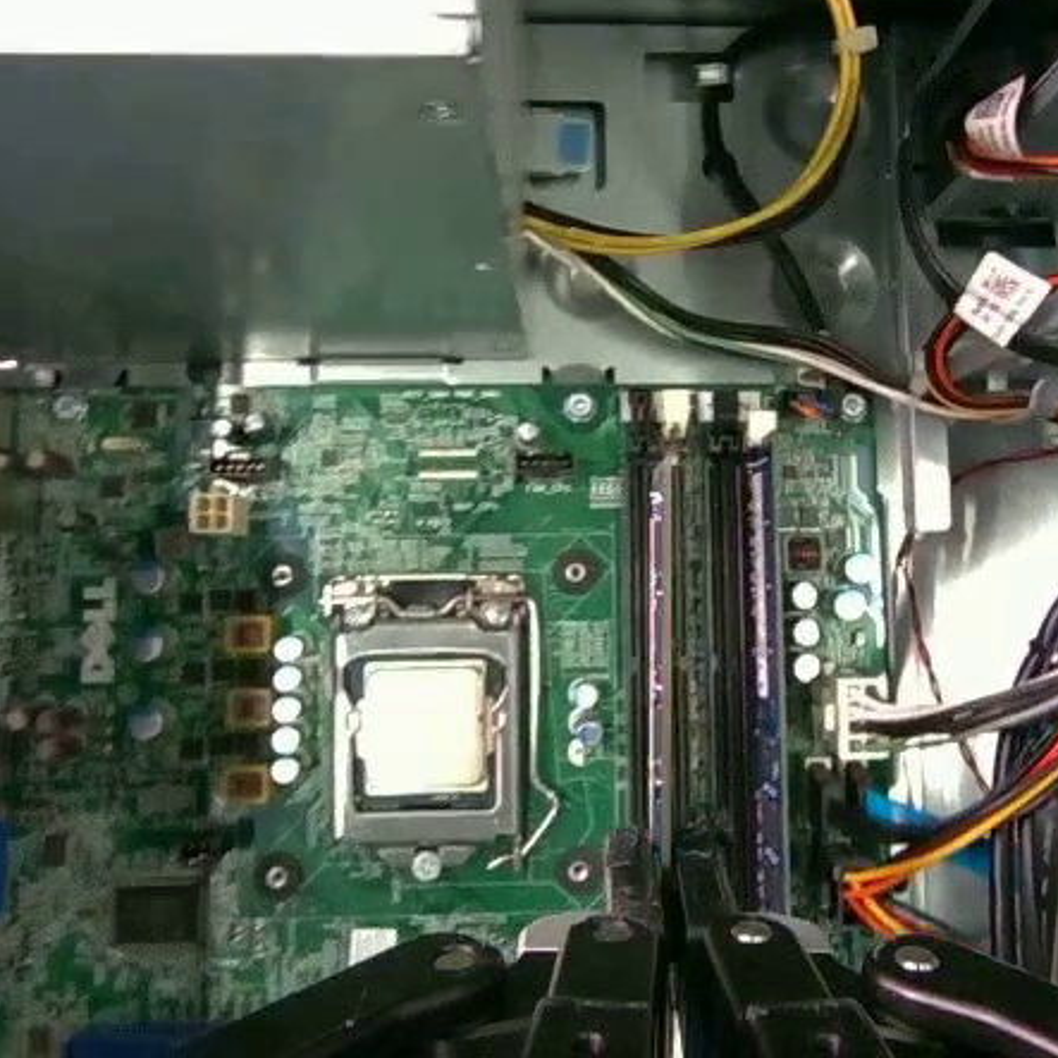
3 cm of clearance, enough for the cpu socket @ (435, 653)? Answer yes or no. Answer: No
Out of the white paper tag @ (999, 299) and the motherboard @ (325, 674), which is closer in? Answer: The white paper tag, I think.
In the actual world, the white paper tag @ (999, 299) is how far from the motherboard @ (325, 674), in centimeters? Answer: Roughly 17.9 cm.
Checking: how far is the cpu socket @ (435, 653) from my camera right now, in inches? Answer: 9.4 in, roughly.
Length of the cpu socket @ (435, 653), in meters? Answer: 0.067 m.
